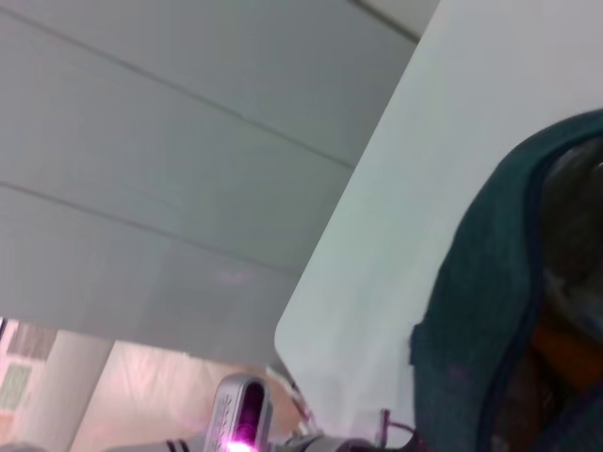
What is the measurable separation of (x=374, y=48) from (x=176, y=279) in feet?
2.778

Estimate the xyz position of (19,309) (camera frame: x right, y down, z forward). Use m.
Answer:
(-0.774, 0.217, 1.545)

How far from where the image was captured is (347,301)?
70.3 centimetres

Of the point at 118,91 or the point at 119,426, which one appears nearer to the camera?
the point at 118,91

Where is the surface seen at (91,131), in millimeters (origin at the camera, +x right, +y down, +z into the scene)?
(-525, -237, 1396)

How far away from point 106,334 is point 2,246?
0.387 metres

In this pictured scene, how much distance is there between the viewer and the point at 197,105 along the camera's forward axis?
1447mm

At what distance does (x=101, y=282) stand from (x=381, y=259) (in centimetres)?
113.0

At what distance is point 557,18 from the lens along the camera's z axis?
556 mm

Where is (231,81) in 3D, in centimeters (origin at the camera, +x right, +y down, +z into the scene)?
(-19.4, -37.2, 144.5)

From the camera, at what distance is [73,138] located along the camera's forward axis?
4.564 ft

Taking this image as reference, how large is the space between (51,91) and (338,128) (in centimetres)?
72.8

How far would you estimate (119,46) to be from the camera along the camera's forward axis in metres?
1.330

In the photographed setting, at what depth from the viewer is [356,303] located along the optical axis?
68.7cm

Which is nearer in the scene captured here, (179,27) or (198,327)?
(179,27)

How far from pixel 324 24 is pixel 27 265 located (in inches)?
38.77

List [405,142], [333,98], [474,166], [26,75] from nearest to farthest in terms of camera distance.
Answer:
[474,166], [405,142], [26,75], [333,98]

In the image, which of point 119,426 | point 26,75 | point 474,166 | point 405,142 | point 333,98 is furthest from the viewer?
point 119,426

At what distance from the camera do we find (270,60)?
1.450m

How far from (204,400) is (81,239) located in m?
1.318

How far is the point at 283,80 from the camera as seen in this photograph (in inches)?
58.40

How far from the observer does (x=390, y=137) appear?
2.421 feet

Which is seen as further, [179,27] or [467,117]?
[179,27]
